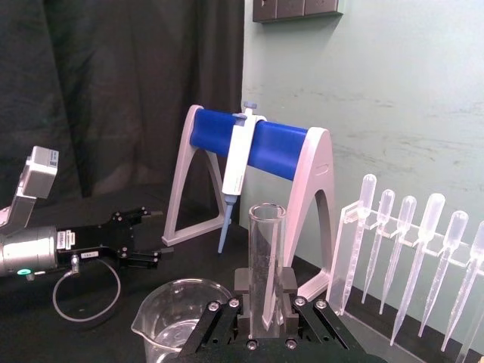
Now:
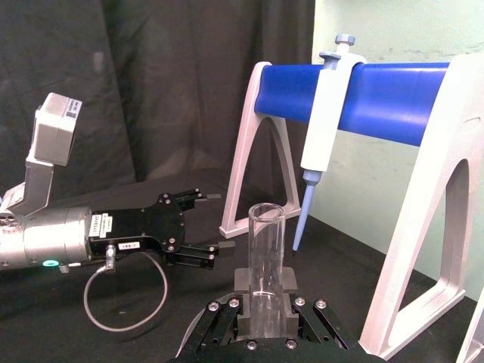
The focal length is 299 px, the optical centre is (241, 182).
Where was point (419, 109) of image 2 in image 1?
[293, 157]
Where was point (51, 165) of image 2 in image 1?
[35, 198]
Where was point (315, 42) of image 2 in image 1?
[244, 76]
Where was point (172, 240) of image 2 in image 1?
[124, 249]
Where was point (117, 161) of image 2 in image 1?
[64, 179]
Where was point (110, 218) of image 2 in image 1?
[73, 233]
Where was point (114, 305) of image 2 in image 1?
[74, 304]
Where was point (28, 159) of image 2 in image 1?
[17, 194]
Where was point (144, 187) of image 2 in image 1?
[92, 203]
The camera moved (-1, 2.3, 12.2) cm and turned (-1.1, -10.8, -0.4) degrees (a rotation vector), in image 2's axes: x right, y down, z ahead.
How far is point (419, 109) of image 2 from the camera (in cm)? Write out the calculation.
Same point in image 1: (293, 157)
Lens distortion: small
Corrected for the turn = (293, 157) rotated by (1.1, 10.8, 0.4) degrees = (354, 150)
Shift in x = 354 - 419 = -65 px
Pixels from centre = 354 - 241 = 113 px
Depth = (focal length * move right - pixels from centre * move ahead) / shift = (299 * (-1) - 113 * 12.2) / (-65) = (-299 - 1378.6) / (-65) = -1677.6 / (-65) = 25.8 cm
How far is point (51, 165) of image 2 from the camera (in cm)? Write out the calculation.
Same point in image 1: (35, 198)
Lens distortion: small
Corrected for the turn = (35, 198) rotated by (1.1, 10.8, 0.4) degrees = (109, 190)
Shift in x = 109 - 51 = 58 px
Pixels from centre = 109 - 241 = -132 px
Depth = (focal length * move right - pixels from centre * move ahead) / shift = (299 * (-1) - (-132) * 12.2) / 58 = (-299 - (-1610.4)) / 58 = 1311.4 / 58 = 22.6 cm
